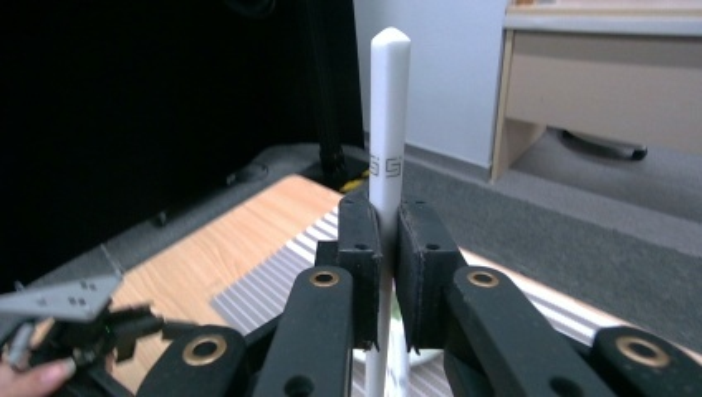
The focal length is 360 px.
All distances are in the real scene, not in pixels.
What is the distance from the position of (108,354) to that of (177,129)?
4.185ft

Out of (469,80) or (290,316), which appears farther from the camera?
(469,80)

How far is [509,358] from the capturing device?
5.1 cm

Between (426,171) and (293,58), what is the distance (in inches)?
32.63

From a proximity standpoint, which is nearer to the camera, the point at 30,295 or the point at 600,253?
the point at 30,295

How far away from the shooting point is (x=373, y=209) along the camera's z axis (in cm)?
9.5

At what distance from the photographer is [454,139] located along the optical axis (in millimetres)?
1657

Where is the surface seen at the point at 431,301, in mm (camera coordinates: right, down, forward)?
(18, 23, 79)

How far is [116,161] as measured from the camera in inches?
52.49

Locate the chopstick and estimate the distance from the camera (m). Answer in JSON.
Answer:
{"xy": [386, 124], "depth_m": 0.084}

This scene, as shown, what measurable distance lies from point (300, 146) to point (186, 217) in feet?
2.413

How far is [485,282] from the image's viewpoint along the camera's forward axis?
0.070 meters

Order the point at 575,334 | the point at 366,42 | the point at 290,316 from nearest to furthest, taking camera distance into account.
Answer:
the point at 290,316 → the point at 575,334 → the point at 366,42

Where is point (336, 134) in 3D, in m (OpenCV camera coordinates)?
(-0.059, -0.312, 1.739)

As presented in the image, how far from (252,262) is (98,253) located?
4.305ft

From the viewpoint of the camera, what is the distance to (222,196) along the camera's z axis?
1774mm

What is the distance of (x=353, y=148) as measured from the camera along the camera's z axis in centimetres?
201.3

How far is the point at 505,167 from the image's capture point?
166.2cm
